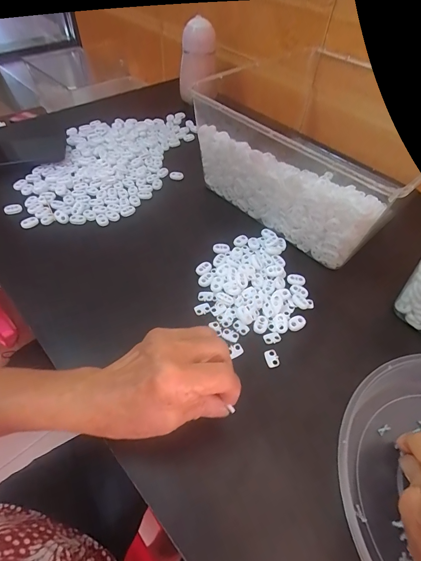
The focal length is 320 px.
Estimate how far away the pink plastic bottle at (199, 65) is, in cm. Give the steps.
Opposite edges: (198, 15), (191, 104)
Real span ≈ 18.2 cm
Span in the image = √((198 - 191)² + (104 - 15)²) = 89 px
Distance from the camera = focal length · real span / span in the image = 320 · 18.2 / 89 = 65.4 cm
